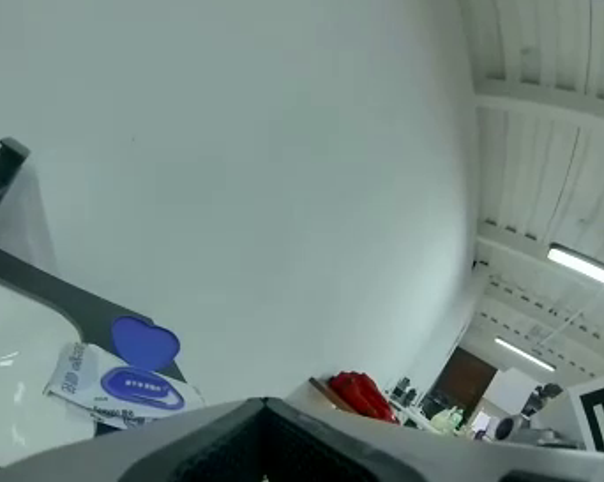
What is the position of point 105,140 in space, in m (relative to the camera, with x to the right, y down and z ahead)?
(-0.332, -0.187, 0.378)

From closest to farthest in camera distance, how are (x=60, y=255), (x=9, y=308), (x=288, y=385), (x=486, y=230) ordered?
(x=9, y=308) → (x=60, y=255) → (x=288, y=385) → (x=486, y=230)

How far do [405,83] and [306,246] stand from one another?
2.508 ft

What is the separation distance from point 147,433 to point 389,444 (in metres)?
0.08

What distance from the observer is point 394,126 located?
1006 millimetres

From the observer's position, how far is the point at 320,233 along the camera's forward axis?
878mm

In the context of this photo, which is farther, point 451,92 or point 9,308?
point 451,92

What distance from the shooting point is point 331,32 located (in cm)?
65.9

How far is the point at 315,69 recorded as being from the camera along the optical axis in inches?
26.07

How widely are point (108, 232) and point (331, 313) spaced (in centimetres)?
90.1

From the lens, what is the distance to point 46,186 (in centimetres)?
32.4

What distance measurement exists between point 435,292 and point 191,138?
2.44m

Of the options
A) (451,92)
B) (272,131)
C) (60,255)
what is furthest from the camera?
(451,92)

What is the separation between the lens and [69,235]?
0.37 meters

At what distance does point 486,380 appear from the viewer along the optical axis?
4870 mm

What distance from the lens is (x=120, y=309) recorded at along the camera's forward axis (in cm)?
46.0

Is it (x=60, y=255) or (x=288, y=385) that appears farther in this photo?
(x=288, y=385)

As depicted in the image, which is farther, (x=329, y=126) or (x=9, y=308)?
(x=329, y=126)

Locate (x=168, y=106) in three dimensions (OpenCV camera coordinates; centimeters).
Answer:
(-24.1, -26.1, 44.2)

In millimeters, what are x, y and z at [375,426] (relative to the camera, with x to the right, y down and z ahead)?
(28, 64, 80)

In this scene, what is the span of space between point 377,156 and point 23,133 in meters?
1.00

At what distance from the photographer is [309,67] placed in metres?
0.65

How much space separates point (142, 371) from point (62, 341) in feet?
0.45
